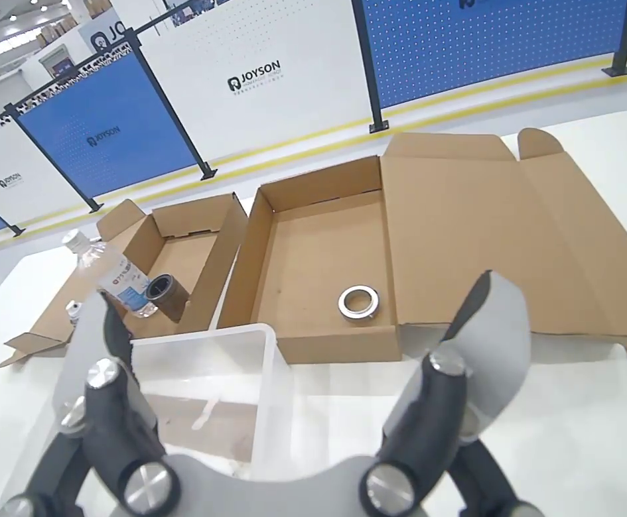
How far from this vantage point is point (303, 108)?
239.4 centimetres

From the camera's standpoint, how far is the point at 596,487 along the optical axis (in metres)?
0.24

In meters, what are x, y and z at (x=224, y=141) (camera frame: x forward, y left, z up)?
(2.624, 0.727, 0.972)

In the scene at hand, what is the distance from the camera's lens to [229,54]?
2140mm

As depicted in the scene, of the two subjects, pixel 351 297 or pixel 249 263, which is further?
pixel 249 263

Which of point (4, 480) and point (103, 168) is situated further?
point (103, 168)

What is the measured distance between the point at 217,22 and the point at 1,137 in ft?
8.39

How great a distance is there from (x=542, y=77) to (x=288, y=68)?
1.60 m

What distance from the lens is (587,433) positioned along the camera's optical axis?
26.8 cm

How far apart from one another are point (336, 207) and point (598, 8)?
7.662 ft

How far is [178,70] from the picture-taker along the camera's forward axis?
2.22 metres

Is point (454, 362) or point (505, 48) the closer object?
point (454, 362)

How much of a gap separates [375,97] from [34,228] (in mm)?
4100

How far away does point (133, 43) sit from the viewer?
2111 mm

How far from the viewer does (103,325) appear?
90 millimetres

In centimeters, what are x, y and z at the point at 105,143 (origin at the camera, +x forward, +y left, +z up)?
(268.2, 185.7, 104.4)

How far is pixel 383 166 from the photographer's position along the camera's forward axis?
49.9cm
